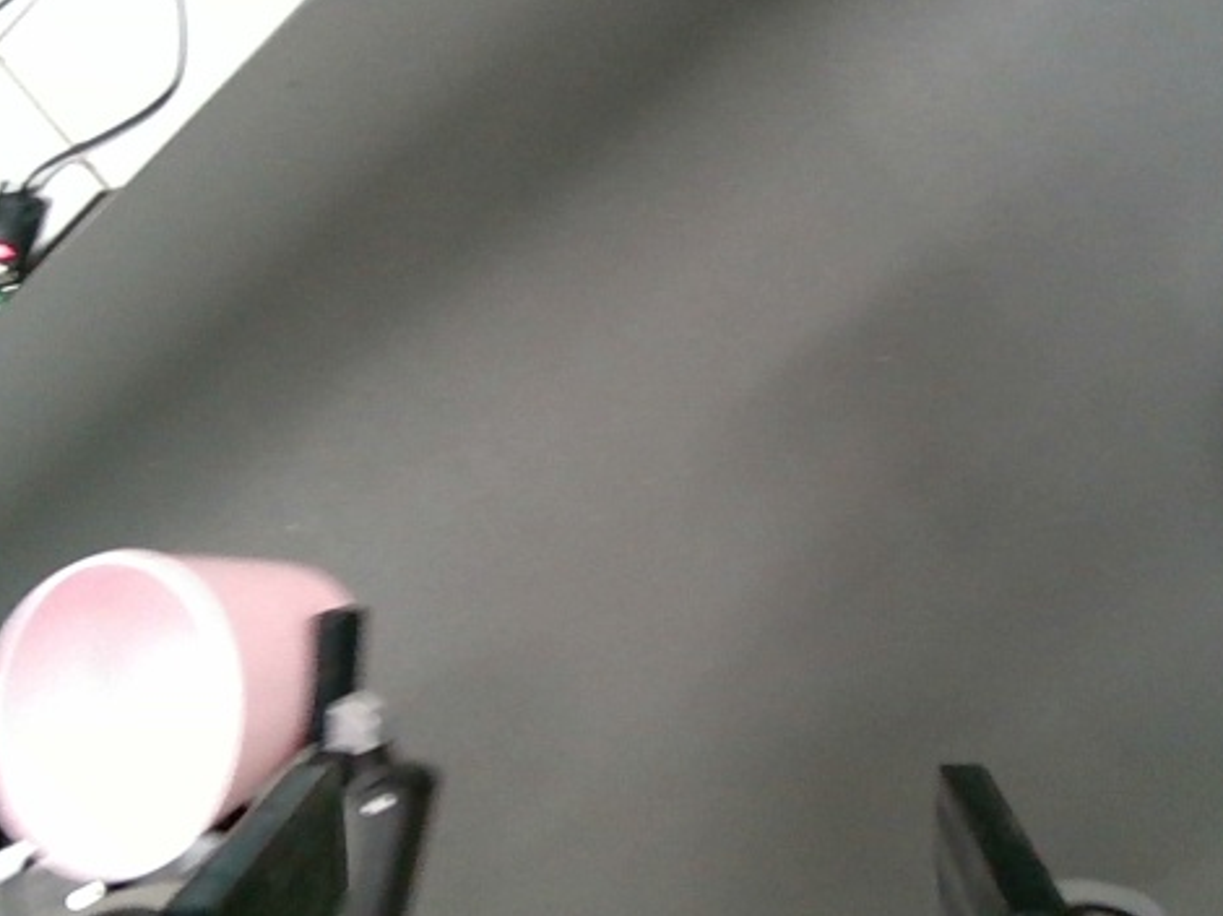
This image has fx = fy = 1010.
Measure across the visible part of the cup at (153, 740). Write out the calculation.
Actual span ≈ 8.3 cm
Opposite edges: (142, 875), (170, 556)
Span in the image = sqrt((170 - 142)^2 + (875 - 556)^2) = 320 px
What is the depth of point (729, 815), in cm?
67.1
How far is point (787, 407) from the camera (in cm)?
62.9
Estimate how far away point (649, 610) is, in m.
0.659
